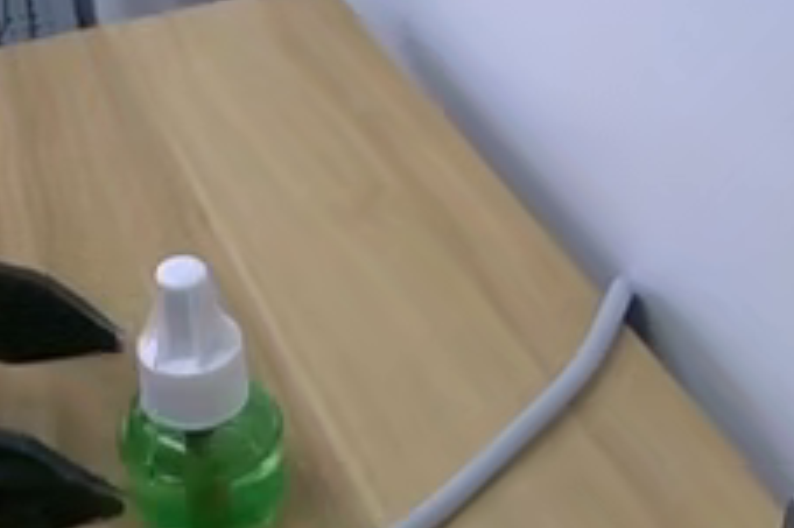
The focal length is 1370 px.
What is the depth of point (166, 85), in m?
0.578
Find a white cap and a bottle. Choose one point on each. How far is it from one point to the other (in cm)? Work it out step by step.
White cap: at (194, 365), depth ≈ 34.9 cm
Bottle: at (201, 442), depth ≈ 35.9 cm
Gap in the image plane ≈ 2.0 cm
Depth gap = 35.9 - 34.9 = 1.0 cm
Distance = √(gap in the image plane² + depth gap²) = √(2.0² + 1.0²) = 2.2 cm
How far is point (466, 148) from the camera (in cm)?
51.7
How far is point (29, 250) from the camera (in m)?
0.482
